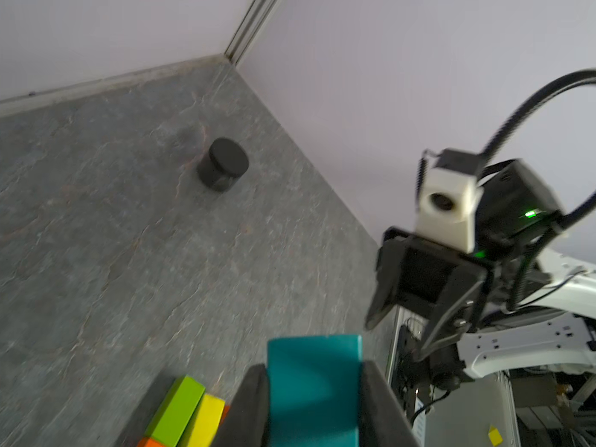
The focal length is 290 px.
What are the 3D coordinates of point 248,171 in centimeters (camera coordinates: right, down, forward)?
(-9.8, -9.9, 58.3)

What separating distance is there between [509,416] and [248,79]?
1220mm

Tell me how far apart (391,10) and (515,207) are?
0.52m

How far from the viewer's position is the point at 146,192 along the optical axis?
16.85 inches

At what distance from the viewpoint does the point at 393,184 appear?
0.73 metres

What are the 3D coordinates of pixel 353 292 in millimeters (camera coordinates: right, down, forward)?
(125, 144, 643)

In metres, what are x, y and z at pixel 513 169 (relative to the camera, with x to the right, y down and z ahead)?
(0.183, -0.043, 0.238)

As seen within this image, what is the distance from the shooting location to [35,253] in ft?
1.05

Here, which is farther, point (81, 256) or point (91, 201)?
point (91, 201)

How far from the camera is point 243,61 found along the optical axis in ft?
2.35

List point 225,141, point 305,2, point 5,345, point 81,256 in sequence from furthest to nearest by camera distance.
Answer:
point 305,2 → point 225,141 → point 81,256 → point 5,345

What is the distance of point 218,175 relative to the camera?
18.80 inches

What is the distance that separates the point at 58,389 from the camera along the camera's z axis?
0.953 ft

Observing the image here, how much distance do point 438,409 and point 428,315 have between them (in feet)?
1.95

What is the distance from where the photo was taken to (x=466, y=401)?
0.77 m

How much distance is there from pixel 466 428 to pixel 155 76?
102.1 cm

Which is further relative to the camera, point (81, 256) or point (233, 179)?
point (233, 179)

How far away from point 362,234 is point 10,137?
67.7cm

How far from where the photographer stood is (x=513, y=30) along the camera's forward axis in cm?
52.0

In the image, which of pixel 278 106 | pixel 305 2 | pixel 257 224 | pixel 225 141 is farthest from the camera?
pixel 278 106

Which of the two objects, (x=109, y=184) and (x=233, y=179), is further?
(x=233, y=179)

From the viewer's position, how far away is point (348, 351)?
3.46 inches

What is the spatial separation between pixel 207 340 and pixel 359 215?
525 mm
